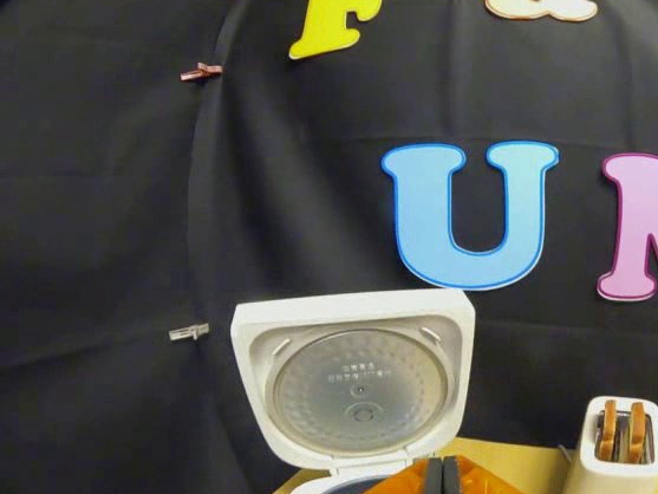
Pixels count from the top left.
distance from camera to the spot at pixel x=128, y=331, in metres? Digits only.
0.752
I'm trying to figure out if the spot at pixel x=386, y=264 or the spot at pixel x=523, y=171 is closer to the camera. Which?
spot at pixel x=523, y=171
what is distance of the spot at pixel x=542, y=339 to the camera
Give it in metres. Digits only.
0.558
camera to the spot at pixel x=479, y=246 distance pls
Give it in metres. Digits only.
0.633
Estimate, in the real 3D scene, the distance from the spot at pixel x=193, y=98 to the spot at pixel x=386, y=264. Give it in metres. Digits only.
0.701
